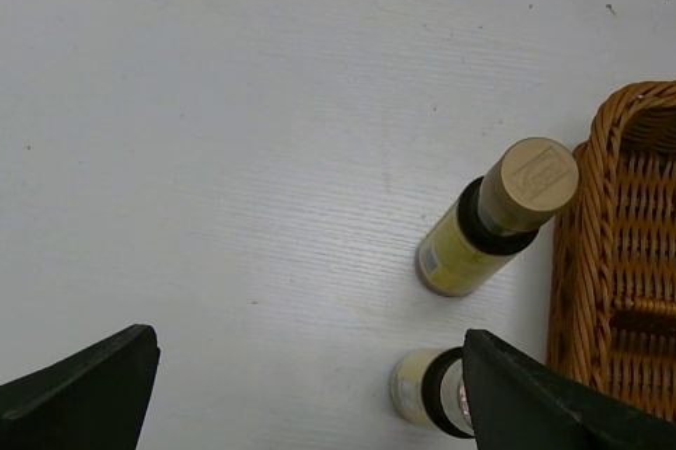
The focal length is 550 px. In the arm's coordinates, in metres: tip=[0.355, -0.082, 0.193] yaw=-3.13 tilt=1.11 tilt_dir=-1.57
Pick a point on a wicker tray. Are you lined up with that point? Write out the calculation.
Wicker tray: at (668, 321)
Going straight down, the gripper lands at: (312, 374)
Error right in the picture ≈ 0.183 m
Error up in the picture ≈ 0.025 m
Picture right, in the arm's axes = (cos(yaw), sin(yaw)) = (cos(-3.13), sin(-3.13)) = (-1.000, -0.012)
Picture up, in the arm's axes = (-sin(yaw), cos(yaw)) = (0.012, -1.000)
Move = error right × picture right + error up × picture up = 0.183 × (-1.000, -0.012) + 0.025 × (0.012, -1.000) = (-0.183, -0.027) m
New position = tip + move = (0.355, -0.082) + (-0.183, -0.027) = (0.172, -0.109) m
Distance to move = √((-0.183)² + (-0.027)²) = 0.185 m
Lined up (within 0.02 m)? 0.185 ≥ 0.02, so no
